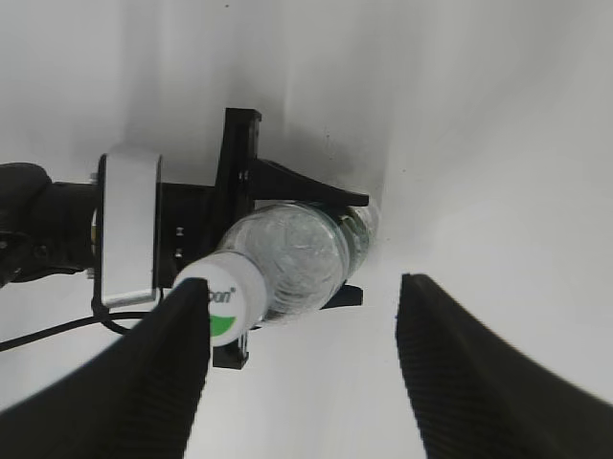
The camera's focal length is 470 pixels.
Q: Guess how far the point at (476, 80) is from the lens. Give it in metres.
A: I'd say 0.287 m.
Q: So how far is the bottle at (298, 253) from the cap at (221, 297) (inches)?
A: Best guess: 2.6 in.
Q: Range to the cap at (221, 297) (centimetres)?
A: Estimated at 15.3 cm.
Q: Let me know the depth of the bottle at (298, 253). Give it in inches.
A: 8.4 in or so.
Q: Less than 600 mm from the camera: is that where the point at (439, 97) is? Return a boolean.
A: true
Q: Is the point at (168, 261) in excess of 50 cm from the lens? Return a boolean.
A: false
